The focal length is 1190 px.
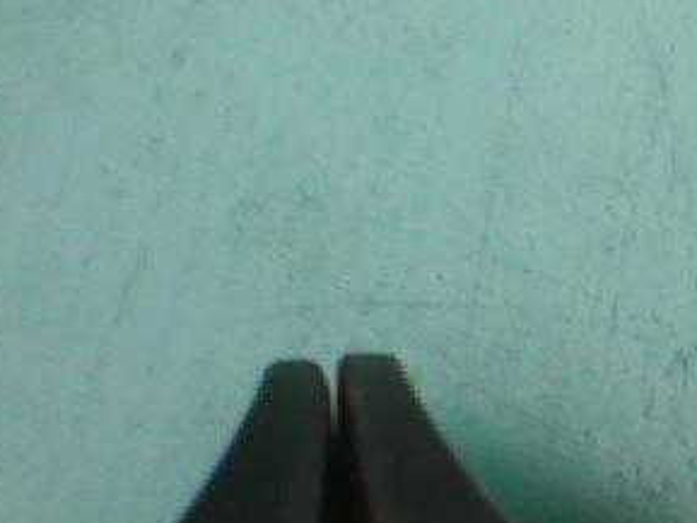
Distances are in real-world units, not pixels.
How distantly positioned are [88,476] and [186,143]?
73 mm

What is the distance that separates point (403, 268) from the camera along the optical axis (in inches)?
11.38

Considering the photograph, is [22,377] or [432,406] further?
[432,406]

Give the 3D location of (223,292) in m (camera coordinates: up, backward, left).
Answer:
(-0.007, -0.260, 0.027)

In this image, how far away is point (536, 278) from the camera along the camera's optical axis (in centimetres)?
31.3

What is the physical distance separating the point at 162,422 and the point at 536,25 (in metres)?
0.16

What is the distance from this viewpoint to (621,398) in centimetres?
32.3

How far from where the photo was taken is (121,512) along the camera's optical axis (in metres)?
0.24

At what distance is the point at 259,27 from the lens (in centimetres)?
27.6

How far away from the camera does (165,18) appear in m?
0.26

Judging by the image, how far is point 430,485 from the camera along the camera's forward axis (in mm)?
93

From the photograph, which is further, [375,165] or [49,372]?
[375,165]

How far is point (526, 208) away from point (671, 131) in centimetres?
6.7

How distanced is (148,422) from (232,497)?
159mm

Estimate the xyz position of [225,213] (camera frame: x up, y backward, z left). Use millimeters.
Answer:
(11, -263, 27)

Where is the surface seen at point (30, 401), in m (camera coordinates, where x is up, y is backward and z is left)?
(-0.027, -0.233, 0.061)

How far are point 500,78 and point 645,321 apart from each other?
0.08 meters

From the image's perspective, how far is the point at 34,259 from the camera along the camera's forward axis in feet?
0.78

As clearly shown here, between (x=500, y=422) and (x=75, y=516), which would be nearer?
(x=75, y=516)

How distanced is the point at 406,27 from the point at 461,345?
8.2 centimetres

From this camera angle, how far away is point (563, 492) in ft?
1.00
